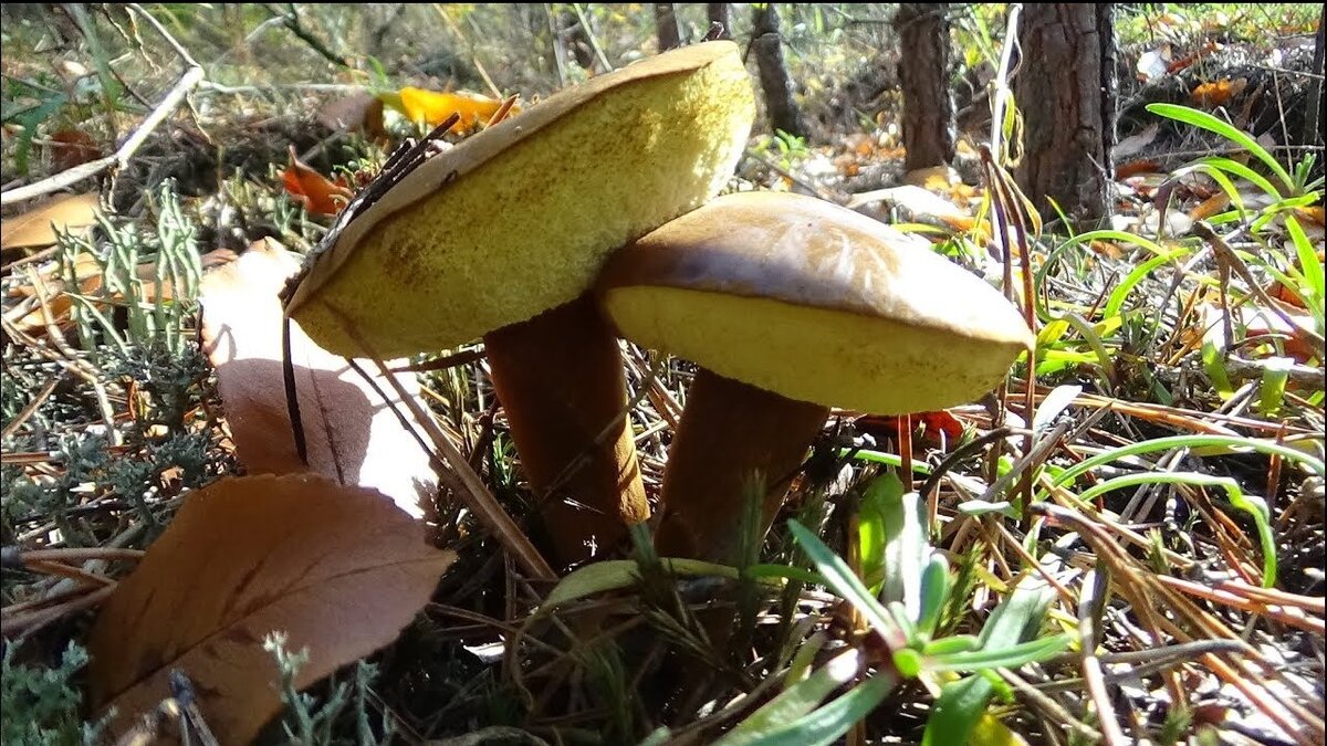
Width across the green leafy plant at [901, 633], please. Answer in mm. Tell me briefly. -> Close to 50 millimetres.
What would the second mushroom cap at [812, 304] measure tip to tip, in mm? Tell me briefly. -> Roughly 61 millimetres.
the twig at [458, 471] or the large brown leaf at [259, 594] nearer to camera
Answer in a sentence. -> It looks like the large brown leaf is nearer.
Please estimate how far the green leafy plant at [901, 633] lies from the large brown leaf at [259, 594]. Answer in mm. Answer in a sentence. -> I'd say 93 millimetres.
